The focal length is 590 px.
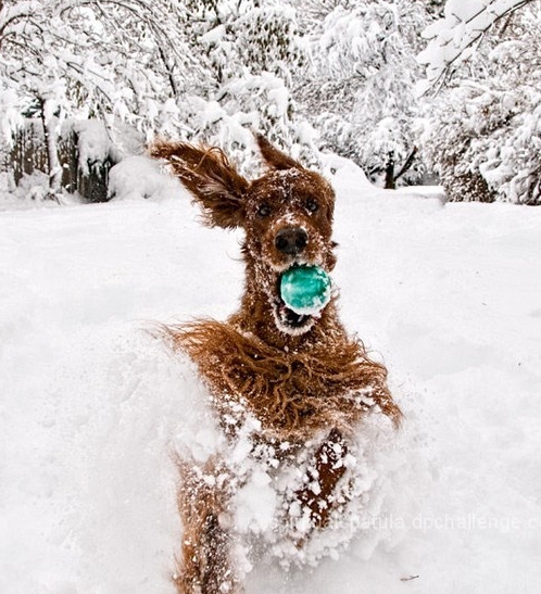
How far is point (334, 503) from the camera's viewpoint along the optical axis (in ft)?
7.36

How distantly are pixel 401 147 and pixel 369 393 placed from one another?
55.8ft

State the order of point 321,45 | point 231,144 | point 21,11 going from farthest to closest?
point 321,45, point 231,144, point 21,11

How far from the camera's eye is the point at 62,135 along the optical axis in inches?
474

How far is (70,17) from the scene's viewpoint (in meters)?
9.75

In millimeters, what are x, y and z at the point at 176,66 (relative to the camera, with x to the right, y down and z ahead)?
(-1701, -4168, 10627)

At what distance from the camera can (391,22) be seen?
58.7 feet

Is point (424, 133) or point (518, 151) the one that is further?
point (424, 133)

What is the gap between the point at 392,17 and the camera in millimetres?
17729

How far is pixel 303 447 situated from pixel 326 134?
19.2m

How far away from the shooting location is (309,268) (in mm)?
2359

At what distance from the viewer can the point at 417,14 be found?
18.5 meters

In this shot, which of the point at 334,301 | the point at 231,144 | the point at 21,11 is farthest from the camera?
the point at 231,144

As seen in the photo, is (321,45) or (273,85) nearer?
(273,85)

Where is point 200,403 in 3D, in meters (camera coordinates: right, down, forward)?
(-0.30, 0.46, 2.54)

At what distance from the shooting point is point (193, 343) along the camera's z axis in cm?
273

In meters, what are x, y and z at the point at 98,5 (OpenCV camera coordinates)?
(-2.60, -4.40, 8.88)

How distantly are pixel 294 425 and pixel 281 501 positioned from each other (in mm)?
288

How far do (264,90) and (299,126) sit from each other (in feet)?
3.23

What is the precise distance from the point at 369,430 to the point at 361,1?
18.6 metres

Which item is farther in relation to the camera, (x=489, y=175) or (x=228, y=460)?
(x=489, y=175)

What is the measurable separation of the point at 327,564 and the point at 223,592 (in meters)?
0.46

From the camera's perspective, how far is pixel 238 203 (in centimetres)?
280
